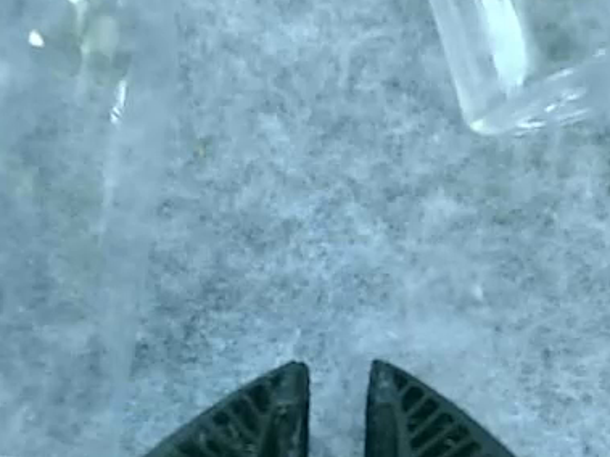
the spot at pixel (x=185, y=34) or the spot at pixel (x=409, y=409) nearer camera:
the spot at pixel (x=409, y=409)
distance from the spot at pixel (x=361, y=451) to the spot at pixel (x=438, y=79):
7.3 centimetres
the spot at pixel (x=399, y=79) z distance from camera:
14.3 centimetres
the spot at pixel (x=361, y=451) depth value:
13.3 centimetres
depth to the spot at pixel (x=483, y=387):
13.5 centimetres
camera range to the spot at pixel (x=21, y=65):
14.1 centimetres
